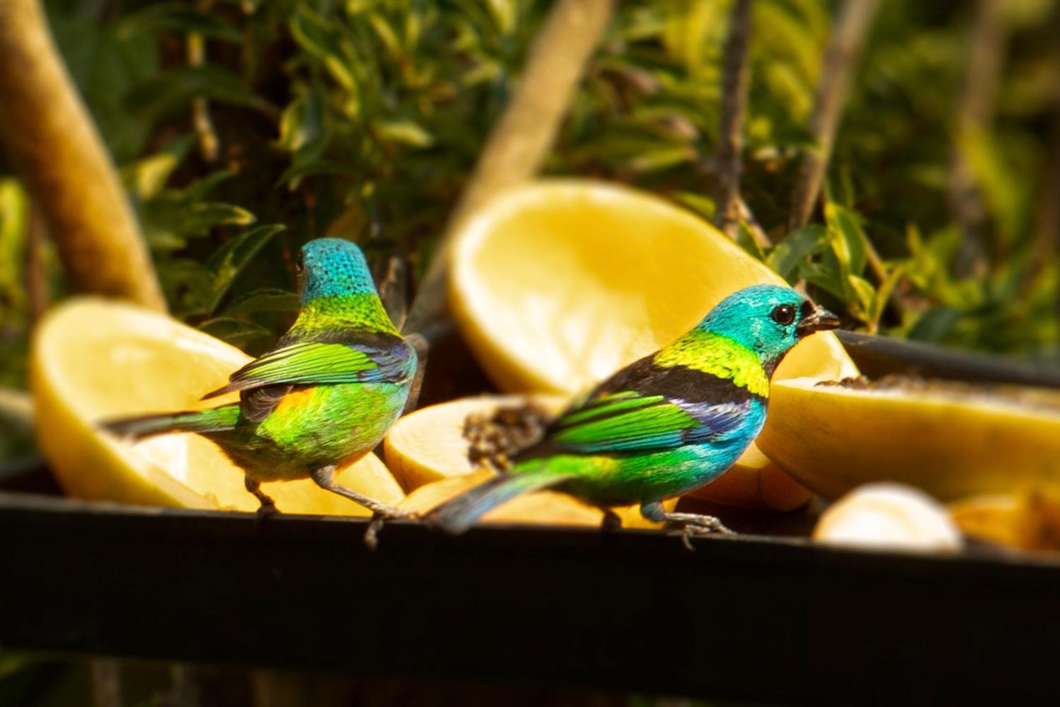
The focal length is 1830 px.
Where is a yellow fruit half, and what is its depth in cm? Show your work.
Pixel: (602, 291)
Endpoints: (452, 250), (853, 364)
Apparent size = sqrt((853 - 452)^2 + (364 - 250)^2) = 417 px
True size: about 15.5 cm
Distance from the camera = focal length * true size / apparent size = 1830 * 15.5 / 417 = 68.0 cm
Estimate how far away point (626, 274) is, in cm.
68.9
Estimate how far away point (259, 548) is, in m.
0.648
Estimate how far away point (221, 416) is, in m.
0.611
